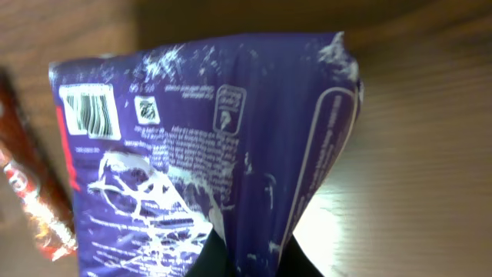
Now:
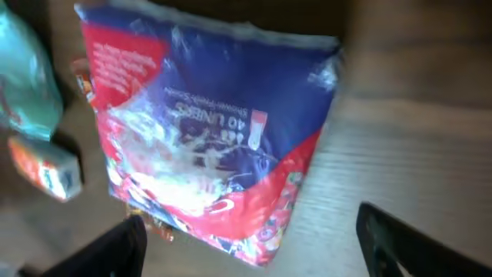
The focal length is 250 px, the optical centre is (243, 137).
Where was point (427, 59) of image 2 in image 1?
[221, 11]
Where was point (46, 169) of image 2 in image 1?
out of view
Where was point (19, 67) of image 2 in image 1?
out of view
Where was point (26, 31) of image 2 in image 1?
out of view
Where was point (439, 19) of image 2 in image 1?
out of view
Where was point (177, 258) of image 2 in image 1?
out of view
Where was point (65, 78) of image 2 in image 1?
out of view
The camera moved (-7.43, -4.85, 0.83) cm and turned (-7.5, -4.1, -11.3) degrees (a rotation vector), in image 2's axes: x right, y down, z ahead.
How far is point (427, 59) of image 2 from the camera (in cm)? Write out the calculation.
In image 1: (221, 11)
Lens distortion: small
Corrected for the turn = (221, 11) rotated by (7.5, 4.1, 11.3) degrees = (268, -33)
Parallax in x = 268 - 427 = -159 px
Pixels from centre = 268 - 243 = 25 px
Depth = (focal length * move right - pixels from centre * move ahead) / parallax = (250 * (-7.43) - 25 * 0.83) / (-159) = (-1857.5 - 20.75) / (-159) = -1878.25 / (-159) = 11.8 cm
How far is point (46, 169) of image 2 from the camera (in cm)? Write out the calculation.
In image 1: out of view, so can't triangulate
Depth ≈ 24.9 cm
